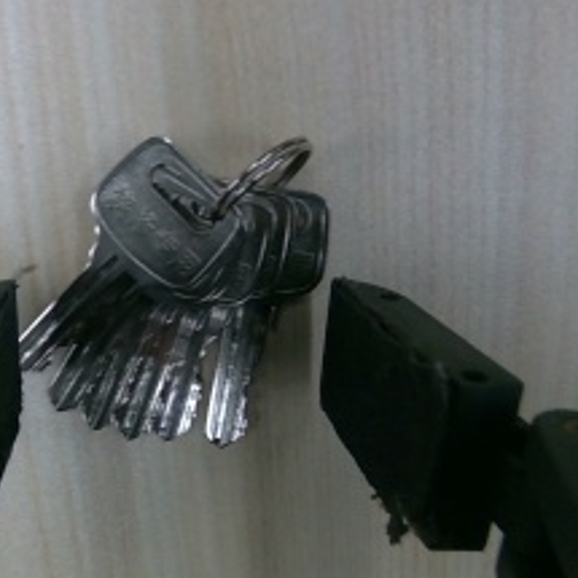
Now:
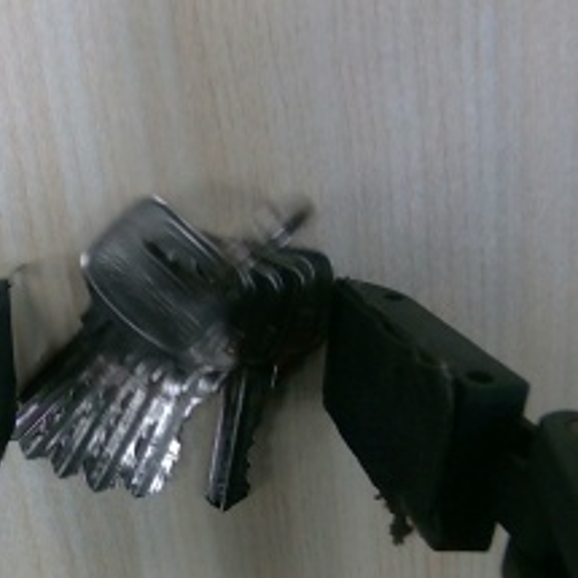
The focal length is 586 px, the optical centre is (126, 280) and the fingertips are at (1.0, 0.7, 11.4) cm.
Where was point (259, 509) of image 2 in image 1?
[253, 452]
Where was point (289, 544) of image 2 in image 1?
[280, 491]
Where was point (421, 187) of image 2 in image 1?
[426, 144]
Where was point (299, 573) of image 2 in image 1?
[290, 522]
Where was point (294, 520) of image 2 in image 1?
[287, 469]
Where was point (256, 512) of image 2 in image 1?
[250, 455]
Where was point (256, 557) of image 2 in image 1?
[249, 503]
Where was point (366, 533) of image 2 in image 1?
[356, 487]
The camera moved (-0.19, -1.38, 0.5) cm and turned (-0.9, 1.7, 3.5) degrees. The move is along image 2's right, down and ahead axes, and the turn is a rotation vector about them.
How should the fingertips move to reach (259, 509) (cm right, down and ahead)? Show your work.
Match in image 1: (253, 452)
Lens distortion: small
With the camera's turn undone = (253, 452) rotated by (0.9, -1.7, -3.5) degrees = (244, 434)
Disparity in y = 434 - 509 = -75 px
Pixels from centre = 434 - 280 = 154 px
Depth = (focal length × move down - pixels from centre × move ahead) / disparity = (586 × (-1.38) - 154 × 0.5) / (-75) = (-808.68 - 77) / (-75) = -885.68 / (-75) = 11.8 cm
Right of the camera = (x - centre x) × depth / focal length = (259 - 126) × 11.8 / 586 = 2.7 cm
Down from the camera = (y - centre y) × depth / focal length = (509 - 280) × 11.8 / 586 = 4.6 cm
Offset = (right, down, depth) - fingertips = (2.7, 4.6, 11.8) - (1.0, 0.7, 11.4) = (1.7, 3.9, 0.4) cm
Is that point where the fingertips would close? no
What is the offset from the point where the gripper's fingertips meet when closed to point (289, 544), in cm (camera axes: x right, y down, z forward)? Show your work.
Match in image 1: (280, 491)
Lens distortion: small
With the camera's turn undone = (280, 491) rotated by (0.9, -1.7, -3.5) degrees = (273, 470)
Disparity in y = 470 - 544 = -74 px
Pixels from centre = 470 - 280 = 190 px
Depth = (focal length × move down - pixels from centre × move ahead) / disparity = (586 × (-1.38) - 190 × 0.5) / (-74) = (-808.68 - 95) / (-74) = -903.68 / (-74) = 12.2 cm
Right of the camera = (x - centre x) × depth / focal length = (289 - 126) × 12.2 / 586 = 3.4 cm
Down from the camera = (y - centre y) × depth / focal length = (544 - 280) × 12.2 / 586 = 5.5 cm
Offset = (right, down, depth) - fingertips = (3.4, 5.5, 12.2) - (1.0, 0.7, 11.4) = (2.4, 4.8, 0.8) cm
Is that point where the fingertips would close? no
